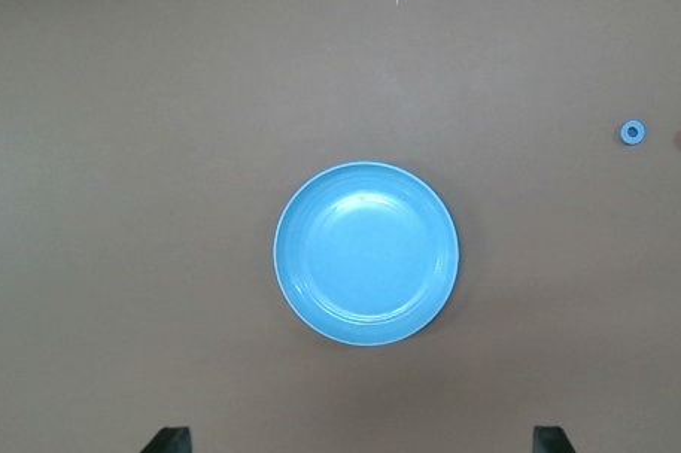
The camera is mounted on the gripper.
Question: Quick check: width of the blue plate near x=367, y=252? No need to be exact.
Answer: Around 20 centimeters.

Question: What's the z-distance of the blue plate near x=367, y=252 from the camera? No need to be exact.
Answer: Around 63 centimeters.

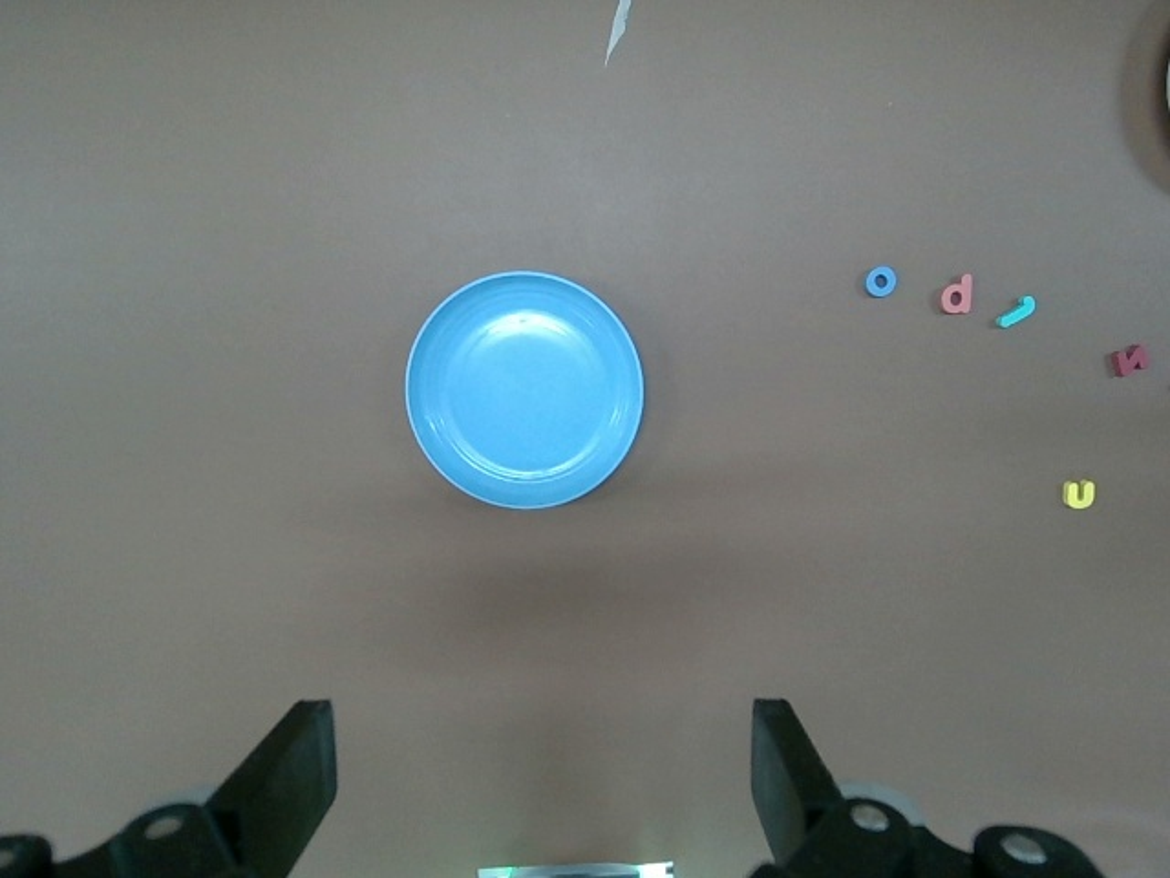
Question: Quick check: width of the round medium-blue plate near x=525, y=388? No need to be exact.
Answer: Around 20 centimeters.

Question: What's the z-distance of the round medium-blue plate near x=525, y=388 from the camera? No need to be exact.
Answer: Around 60 centimeters.

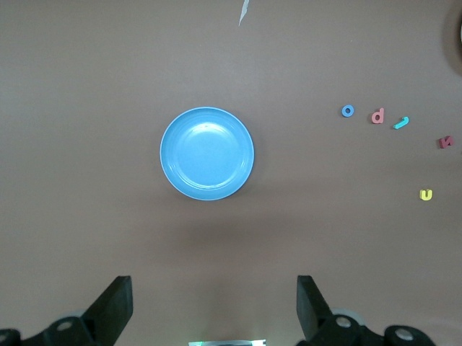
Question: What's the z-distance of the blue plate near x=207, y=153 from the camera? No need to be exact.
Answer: Around 60 centimeters.

